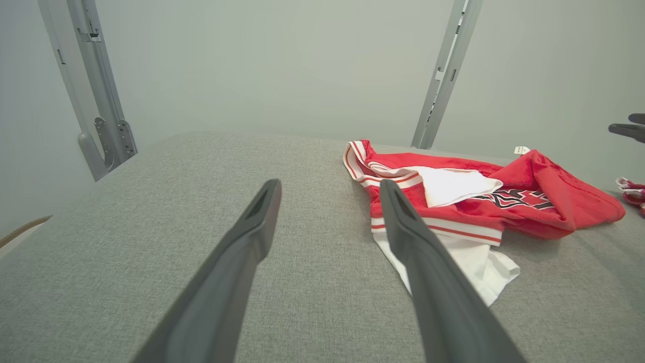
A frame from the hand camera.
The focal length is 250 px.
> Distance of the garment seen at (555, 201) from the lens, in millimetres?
273 mm, roughly.
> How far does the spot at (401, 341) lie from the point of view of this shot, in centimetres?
Its depth is about 19.1 cm.
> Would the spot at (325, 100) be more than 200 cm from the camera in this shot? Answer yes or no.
No
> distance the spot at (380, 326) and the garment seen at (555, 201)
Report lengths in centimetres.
About 25.0 cm apart.
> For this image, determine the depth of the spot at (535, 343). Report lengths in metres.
Its depth is about 0.196 m.
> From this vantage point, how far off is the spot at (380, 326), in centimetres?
I'd estimate 19.7 cm.
